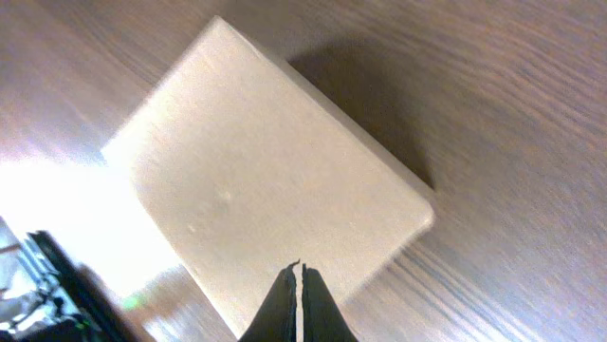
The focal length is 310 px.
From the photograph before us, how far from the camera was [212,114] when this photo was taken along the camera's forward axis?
22.1 centimetres

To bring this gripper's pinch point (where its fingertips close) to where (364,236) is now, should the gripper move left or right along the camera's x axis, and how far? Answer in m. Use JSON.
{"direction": "right", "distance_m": 0.037}

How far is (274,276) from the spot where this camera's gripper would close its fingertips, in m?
0.112

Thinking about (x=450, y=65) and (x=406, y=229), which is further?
(x=450, y=65)

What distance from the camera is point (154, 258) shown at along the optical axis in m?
0.396

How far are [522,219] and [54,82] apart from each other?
0.632m

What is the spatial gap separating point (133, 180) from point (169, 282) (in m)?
0.210

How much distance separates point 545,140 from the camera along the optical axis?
0.224 meters

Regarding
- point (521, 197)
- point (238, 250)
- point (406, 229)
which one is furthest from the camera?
point (521, 197)

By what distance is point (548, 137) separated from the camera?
22.4cm

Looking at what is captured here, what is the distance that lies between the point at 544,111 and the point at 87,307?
0.584 metres

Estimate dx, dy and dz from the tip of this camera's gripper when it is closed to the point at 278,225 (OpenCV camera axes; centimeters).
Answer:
(-1.4, 0.1, 10.4)

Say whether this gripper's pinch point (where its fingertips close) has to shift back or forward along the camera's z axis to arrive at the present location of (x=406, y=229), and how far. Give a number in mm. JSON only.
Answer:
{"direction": "forward", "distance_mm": 72}

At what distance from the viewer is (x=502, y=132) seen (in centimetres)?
23.5

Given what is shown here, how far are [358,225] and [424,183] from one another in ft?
0.360

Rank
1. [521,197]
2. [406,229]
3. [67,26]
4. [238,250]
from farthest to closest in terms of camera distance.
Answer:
[67,26], [521,197], [238,250], [406,229]

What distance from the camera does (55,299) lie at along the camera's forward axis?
43.7 cm

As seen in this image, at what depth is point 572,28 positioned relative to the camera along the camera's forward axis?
8.53 inches

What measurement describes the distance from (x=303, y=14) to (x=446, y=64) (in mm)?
144

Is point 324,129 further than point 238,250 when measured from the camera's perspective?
No

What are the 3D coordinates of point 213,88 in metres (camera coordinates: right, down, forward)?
(-0.063, -0.058, 0.222)

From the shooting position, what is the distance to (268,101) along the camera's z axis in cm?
20.2

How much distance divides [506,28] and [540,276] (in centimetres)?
18.9

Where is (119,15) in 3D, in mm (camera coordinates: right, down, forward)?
(-246, -209, 413)

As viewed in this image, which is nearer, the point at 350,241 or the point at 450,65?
the point at 350,241

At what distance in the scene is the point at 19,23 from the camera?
0.517 metres

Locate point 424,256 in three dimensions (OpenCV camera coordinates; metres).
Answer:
(0.105, 0.073, 0.261)
